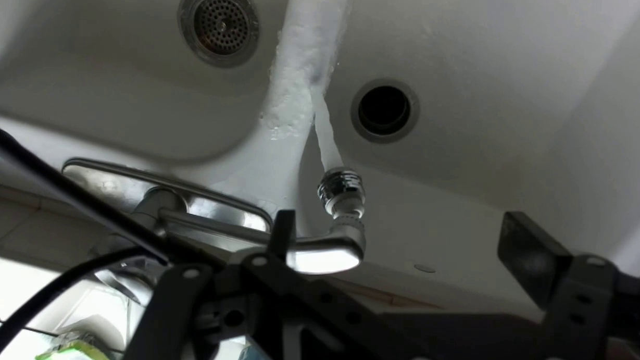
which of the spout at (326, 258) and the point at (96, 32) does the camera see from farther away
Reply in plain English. The point at (96, 32), I'd say.
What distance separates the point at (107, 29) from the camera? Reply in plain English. The camera is 55.8 centimeters from the point at (107, 29).
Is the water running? Yes, it is running.
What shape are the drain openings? Round
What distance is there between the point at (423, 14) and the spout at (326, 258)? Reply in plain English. I'd say 47.1 centimeters.
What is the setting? It is a white double-basin sink with a metal faucet.
